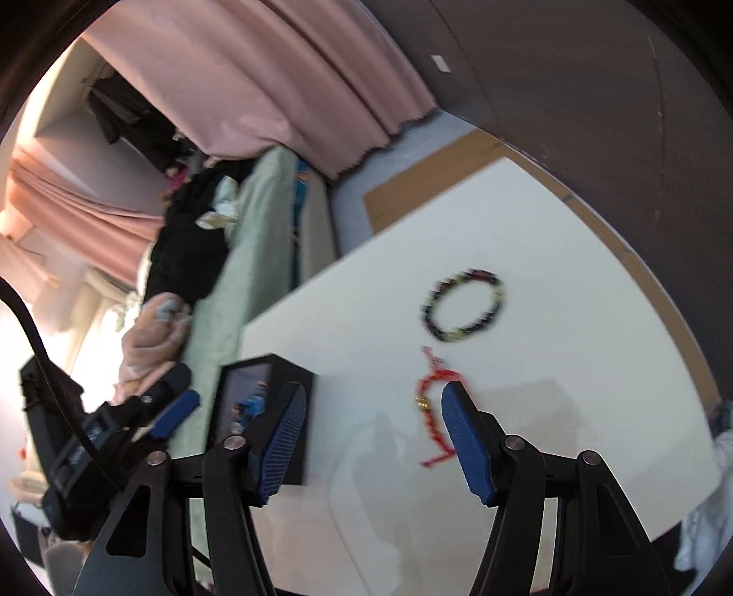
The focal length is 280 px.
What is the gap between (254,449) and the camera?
2.84 inches

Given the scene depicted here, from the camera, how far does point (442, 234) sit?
261mm

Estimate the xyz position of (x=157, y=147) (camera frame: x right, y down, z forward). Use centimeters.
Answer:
(-156.6, -123.3, 134.9)

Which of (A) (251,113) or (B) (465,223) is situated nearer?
(B) (465,223)

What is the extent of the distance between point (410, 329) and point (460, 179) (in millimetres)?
936

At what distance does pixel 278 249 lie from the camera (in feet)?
2.163

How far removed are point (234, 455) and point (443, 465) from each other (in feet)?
0.482

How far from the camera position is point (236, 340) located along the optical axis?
16.71 inches

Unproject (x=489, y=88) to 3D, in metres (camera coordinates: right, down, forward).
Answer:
(0.403, -0.767, 0.658)

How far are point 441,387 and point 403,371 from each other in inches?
1.43

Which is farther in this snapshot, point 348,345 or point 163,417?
point 348,345

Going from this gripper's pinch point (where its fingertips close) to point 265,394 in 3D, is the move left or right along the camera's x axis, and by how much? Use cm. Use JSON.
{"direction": "left", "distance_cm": 8.9}

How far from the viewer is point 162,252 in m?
0.722

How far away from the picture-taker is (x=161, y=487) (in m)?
0.049

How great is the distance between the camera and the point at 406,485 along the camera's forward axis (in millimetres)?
174

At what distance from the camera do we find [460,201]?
26.6 centimetres

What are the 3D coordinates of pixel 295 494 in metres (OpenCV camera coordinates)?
(-0.071, 0.167, 0.219)

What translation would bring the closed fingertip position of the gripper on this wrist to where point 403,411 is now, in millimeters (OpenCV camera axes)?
(24, 37, 76)

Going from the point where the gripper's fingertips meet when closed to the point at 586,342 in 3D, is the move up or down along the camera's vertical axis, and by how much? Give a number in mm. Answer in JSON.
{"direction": "up", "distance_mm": 19}

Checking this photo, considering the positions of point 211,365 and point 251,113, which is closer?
point 211,365

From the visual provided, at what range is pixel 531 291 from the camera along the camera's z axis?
0.604 feet

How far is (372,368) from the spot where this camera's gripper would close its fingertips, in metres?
0.112

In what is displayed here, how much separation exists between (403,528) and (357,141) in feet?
5.169

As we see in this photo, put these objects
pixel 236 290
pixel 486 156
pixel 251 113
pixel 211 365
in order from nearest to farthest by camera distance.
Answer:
pixel 211 365
pixel 236 290
pixel 486 156
pixel 251 113

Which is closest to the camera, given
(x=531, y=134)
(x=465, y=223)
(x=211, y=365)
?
(x=465, y=223)

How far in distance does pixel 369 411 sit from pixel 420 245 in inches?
6.51

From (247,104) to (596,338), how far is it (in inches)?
58.78
